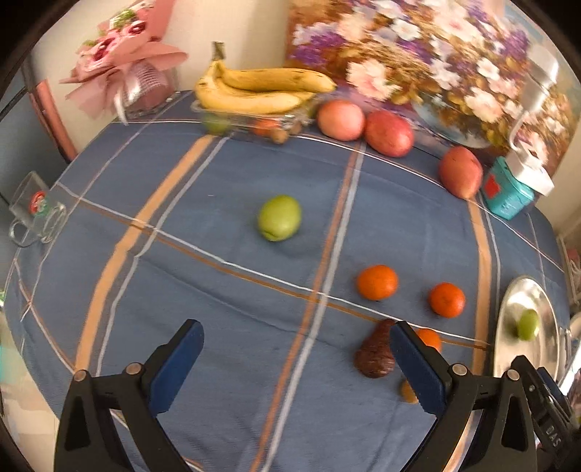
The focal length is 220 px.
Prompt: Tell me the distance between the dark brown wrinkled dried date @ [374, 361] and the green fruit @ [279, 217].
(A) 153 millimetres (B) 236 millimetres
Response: A

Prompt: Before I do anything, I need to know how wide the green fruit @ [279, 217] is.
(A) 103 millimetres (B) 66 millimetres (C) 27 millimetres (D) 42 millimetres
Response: D

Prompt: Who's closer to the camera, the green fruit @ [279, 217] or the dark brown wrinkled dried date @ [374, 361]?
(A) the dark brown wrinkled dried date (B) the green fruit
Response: A

